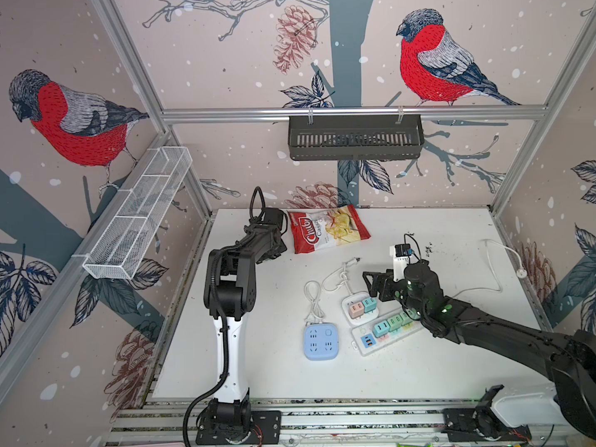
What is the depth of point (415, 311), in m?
0.69
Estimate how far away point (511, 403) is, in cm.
61.1
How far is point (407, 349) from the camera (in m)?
0.88
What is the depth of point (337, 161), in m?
1.12
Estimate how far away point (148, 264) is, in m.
0.92
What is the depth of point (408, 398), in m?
0.81
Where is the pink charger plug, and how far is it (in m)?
(356, 311), 0.875 m
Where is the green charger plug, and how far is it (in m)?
(393, 323), 0.849 m
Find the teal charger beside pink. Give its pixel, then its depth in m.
(369, 304), 0.886 m
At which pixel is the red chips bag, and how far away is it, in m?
(311, 230), 1.098 m
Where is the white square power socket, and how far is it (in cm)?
(366, 318), 90.3 cm
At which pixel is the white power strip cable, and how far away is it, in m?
(521, 273), 1.017 m
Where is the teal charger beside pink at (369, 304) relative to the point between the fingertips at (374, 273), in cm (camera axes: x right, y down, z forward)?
-1.1, 9.6, 3.9
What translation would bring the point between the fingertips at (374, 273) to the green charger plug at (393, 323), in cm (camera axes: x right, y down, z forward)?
5.3, 14.0, 0.2
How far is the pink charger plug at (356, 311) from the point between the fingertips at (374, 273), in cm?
12.7
